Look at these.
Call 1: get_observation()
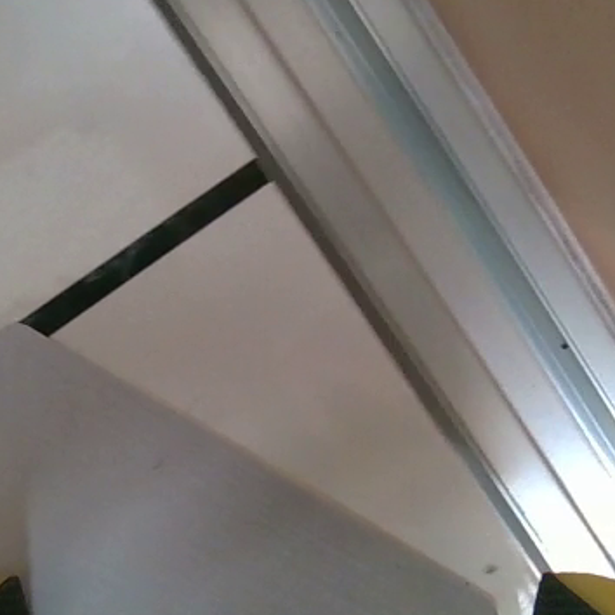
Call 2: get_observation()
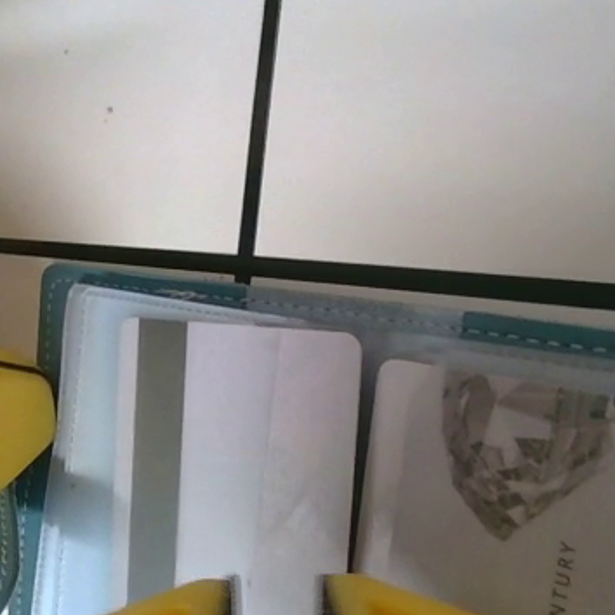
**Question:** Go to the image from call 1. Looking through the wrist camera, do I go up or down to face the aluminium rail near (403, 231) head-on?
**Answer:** up

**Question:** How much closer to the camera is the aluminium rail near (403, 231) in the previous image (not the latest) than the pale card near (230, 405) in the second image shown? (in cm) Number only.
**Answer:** 2.0

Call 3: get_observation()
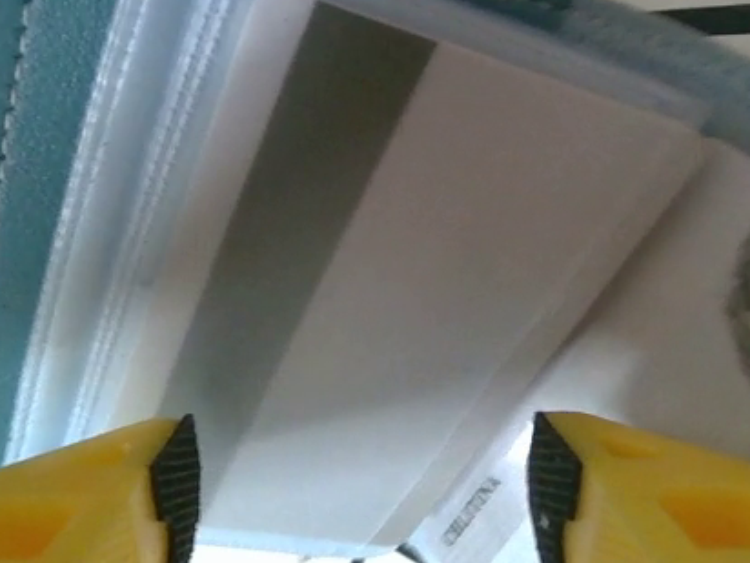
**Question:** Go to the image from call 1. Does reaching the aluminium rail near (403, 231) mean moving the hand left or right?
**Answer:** right

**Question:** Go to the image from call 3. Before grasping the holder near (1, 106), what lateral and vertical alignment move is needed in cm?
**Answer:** left: 3.7; up: 4.7

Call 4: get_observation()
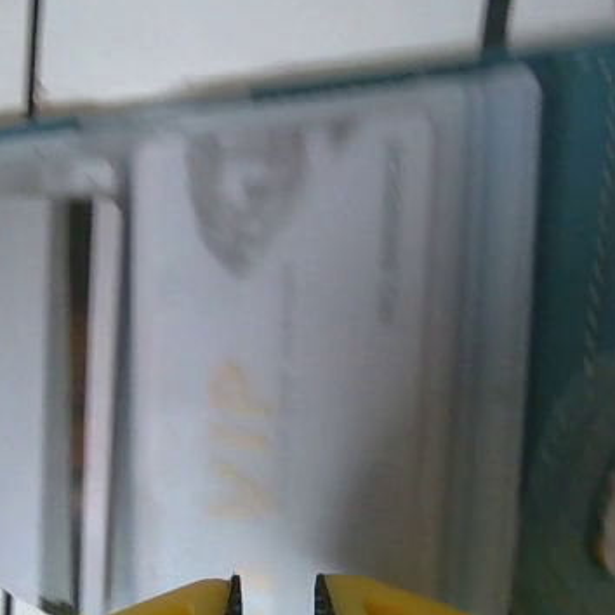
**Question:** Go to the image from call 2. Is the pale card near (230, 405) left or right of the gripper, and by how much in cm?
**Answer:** left: 0.8

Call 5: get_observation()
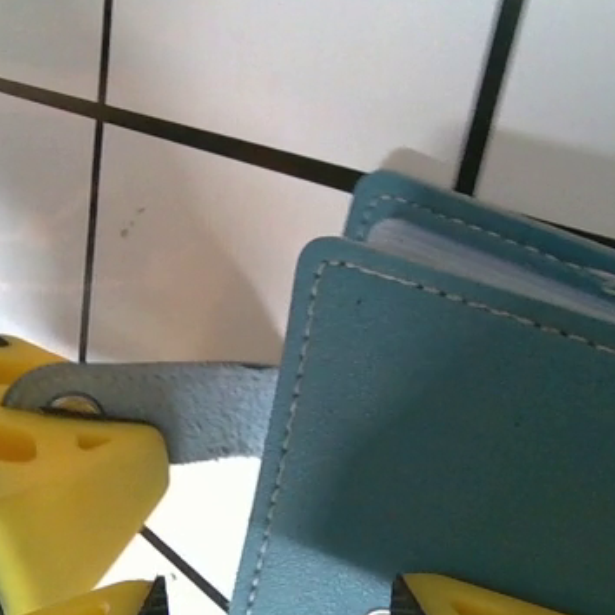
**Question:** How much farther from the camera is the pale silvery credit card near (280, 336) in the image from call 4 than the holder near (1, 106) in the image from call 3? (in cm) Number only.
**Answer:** 4.4

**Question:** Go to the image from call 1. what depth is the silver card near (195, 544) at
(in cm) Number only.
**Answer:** 9.8

